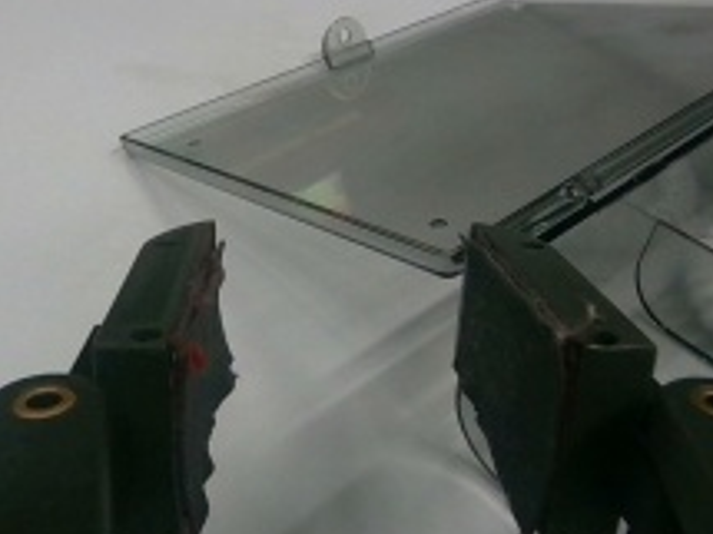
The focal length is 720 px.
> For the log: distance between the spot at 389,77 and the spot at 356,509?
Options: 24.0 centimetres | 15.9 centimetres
15.9 centimetres
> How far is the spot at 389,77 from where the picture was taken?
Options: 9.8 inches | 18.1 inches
9.8 inches
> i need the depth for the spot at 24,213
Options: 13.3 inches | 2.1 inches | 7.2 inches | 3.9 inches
7.2 inches
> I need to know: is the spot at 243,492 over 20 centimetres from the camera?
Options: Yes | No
No
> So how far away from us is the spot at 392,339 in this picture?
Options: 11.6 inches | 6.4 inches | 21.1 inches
6.4 inches
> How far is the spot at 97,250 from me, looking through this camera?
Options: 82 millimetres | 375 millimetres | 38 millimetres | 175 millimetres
175 millimetres
